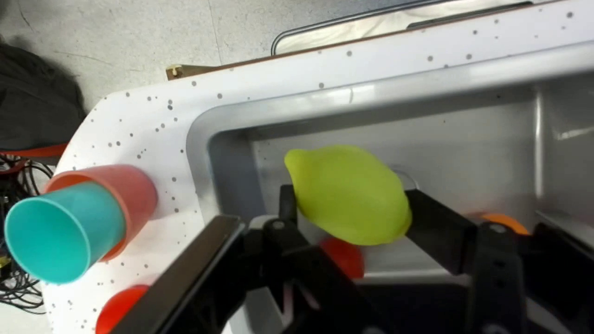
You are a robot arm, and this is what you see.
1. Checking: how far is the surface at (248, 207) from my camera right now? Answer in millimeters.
In this image, the depth of the surface at (248, 207) is roughly 265 mm.
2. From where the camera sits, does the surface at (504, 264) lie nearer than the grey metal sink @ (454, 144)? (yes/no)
yes
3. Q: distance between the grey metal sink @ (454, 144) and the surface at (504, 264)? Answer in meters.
The actual distance between the grey metal sink @ (454, 144) and the surface at (504, 264) is close to 0.177 m.
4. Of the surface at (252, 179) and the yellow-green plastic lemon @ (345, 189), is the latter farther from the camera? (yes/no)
no
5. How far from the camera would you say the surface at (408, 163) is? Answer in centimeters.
Looking through the camera, the surface at (408, 163) is about 25.6 cm away.
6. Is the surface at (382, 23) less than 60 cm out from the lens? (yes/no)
yes
